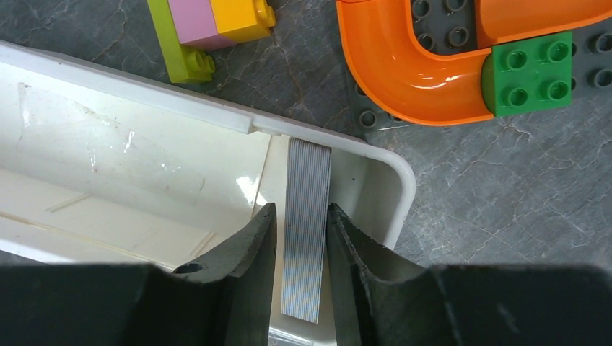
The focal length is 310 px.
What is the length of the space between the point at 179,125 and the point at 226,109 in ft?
0.247

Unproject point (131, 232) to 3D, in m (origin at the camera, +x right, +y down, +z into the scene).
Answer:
(-0.100, 0.034, 0.179)

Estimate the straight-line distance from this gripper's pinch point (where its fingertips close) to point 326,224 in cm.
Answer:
1.9

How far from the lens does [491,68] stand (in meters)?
0.138

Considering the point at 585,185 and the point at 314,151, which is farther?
the point at 585,185

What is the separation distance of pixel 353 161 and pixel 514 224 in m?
0.103

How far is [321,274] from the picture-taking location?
0.467 feet

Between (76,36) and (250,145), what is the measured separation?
121mm

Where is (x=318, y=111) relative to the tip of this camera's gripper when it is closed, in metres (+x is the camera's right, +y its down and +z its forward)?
(0.010, -0.053, 0.029)

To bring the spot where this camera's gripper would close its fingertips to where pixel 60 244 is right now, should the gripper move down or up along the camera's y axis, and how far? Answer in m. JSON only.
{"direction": "down", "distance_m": 0.019}

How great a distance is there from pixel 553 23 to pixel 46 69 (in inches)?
8.28

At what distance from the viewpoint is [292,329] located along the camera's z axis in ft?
0.483

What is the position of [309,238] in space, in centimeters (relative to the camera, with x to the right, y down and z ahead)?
(0.2, 2.9, 13.9)

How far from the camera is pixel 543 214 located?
7.06 inches

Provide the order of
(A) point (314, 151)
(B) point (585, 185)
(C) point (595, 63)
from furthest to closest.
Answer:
(B) point (585, 185) > (C) point (595, 63) > (A) point (314, 151)

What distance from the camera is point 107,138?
192mm

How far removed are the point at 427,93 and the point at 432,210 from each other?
0.239 ft

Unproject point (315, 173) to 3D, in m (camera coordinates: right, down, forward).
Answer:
(0.004, 0.000, 0.131)

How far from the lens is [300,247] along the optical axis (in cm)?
14.1

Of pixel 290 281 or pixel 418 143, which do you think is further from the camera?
pixel 418 143

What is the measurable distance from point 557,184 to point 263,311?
17.7 cm

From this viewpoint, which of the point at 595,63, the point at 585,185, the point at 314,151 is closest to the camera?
the point at 314,151

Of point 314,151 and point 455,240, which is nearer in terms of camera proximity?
point 314,151

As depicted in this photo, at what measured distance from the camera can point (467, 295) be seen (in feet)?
0.107

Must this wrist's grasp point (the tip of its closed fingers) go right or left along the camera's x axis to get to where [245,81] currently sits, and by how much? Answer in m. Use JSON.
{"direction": "left", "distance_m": 0.032}

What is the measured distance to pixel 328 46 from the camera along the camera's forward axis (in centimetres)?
16.9

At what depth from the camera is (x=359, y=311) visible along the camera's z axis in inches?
2.45
